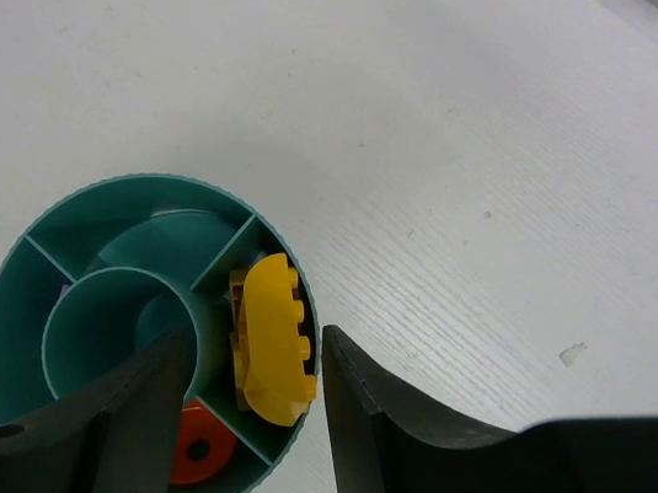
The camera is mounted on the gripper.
If the gripper slid straight sideways into the central cup, which side of the central cup, as the camera sees it, would take the hit, left or right? Answer: right
When listing objects in order starting from the image's right edge, does the central cup come before or after the gripper? Answer: after
